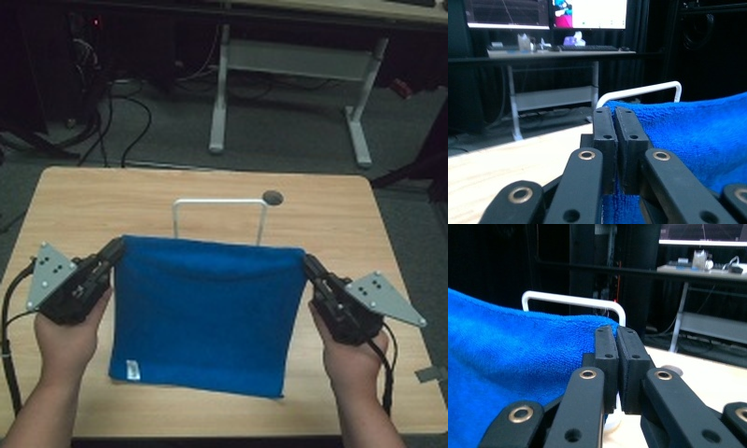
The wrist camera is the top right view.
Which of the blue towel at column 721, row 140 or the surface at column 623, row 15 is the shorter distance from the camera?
The blue towel at column 721, row 140
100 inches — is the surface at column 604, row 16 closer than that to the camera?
Yep
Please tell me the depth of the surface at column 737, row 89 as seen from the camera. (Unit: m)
Around 1.250 meters
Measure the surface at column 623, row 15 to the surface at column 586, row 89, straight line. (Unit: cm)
Around 71.7 centimeters
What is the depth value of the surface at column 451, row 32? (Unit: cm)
Around 125.7 centimeters
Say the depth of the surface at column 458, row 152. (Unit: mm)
Around 1482 millimeters
